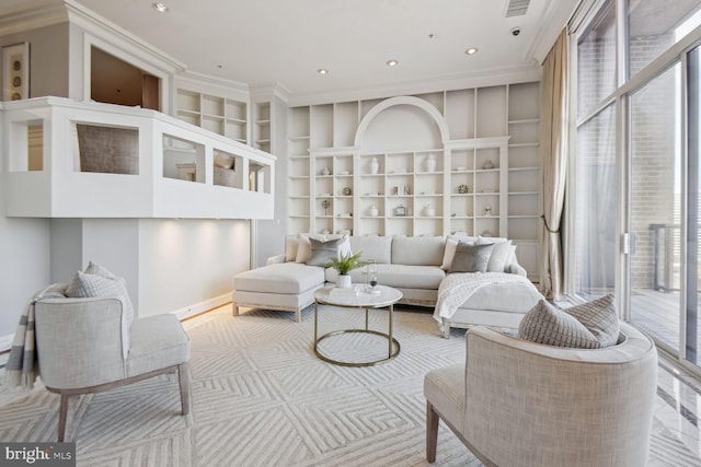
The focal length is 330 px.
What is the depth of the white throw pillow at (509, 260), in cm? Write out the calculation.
Edges: (513, 244), (506, 272)
Actual size ≈ 31.7 cm
Size in pixels = √((513 − 506)² + (272 − 244)²) = 29 px
Distance = focal length × actual size ÷ size in pixels = 330 × 31.7 ÷ 29 = 360.7 cm
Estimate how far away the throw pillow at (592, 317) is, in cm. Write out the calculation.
Edges: (566, 312), (614, 296)
Actual size ≈ 17.5 cm
Size in pixels = √((614 − 566)² + (312 − 296)²) = 51 px
Distance = focal length × actual size ÷ size in pixels = 330 × 17.5 ÷ 51 = 113.2 cm
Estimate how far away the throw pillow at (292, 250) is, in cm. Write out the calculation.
Edges: (292, 234), (291, 261)
Actual size ≈ 37.1 cm
Size in pixels = √((292 − 291)² + (261 − 234)²) = 27 px
Distance = focal length × actual size ÷ size in pixels = 330 × 37.1 ÷ 27 = 453.4 cm
